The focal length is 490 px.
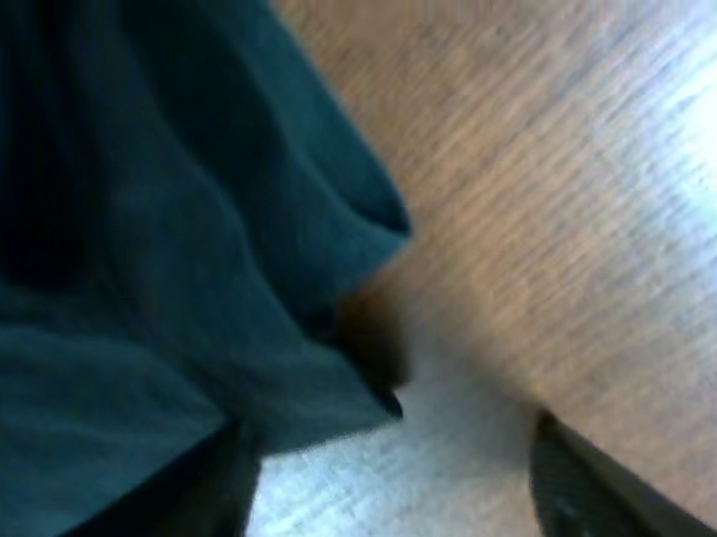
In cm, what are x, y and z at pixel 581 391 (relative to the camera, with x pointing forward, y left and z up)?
(8.7, -4.1, -2.3)

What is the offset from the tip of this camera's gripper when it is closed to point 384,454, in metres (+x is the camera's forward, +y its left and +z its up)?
(0.005, 0.001, -0.004)

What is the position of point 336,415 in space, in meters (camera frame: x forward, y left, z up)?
(0.089, 0.004, -0.027)

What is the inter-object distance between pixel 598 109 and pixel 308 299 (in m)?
0.05

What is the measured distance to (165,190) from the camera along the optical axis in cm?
6.8

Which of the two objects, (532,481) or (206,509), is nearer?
(206,509)

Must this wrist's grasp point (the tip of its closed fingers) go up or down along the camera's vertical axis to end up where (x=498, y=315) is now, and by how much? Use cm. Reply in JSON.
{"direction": "up", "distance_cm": 2.6}

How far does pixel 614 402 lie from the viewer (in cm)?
8.7

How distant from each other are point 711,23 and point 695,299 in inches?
1.65

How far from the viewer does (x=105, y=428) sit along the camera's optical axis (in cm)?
9.3

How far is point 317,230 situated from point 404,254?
0.02 metres

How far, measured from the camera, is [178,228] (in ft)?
0.23

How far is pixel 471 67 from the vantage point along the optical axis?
0.215 ft

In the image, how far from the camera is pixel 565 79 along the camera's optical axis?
0.211 ft

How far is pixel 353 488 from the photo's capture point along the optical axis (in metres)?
0.10

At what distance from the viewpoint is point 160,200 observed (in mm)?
69

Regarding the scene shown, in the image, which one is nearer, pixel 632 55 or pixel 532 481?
pixel 632 55

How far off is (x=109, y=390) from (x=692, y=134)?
10.2 centimetres

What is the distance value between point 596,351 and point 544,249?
2.3 centimetres

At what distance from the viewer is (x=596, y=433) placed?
9.1 centimetres

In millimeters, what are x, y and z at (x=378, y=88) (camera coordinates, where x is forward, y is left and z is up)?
(68, -3, 25)

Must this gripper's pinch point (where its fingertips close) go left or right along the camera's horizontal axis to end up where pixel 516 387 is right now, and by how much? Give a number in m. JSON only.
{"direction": "right", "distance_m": 0.023}

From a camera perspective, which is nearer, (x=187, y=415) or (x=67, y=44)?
(x=67, y=44)

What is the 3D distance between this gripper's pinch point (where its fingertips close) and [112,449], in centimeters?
5.4
